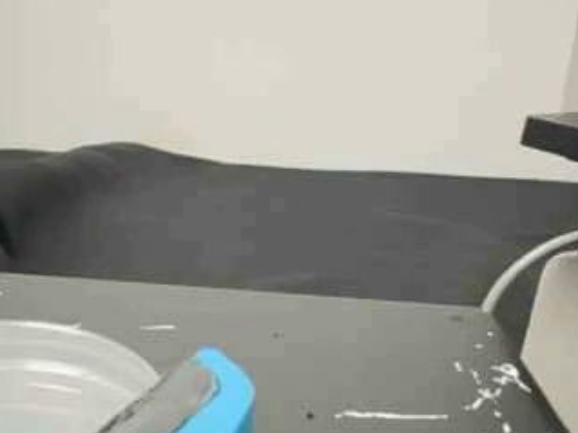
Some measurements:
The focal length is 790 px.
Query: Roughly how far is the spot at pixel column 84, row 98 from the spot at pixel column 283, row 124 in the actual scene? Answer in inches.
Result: 8.3
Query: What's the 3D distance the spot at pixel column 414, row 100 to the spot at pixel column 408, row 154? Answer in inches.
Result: 2.2
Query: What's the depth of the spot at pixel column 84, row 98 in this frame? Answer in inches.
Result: 32.6
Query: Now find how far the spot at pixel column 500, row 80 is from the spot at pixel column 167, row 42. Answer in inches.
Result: 12.9
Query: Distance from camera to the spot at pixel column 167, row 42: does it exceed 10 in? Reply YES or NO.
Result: YES
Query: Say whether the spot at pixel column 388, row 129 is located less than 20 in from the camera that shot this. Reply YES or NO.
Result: NO
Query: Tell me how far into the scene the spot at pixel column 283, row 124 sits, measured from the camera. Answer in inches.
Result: 32.9
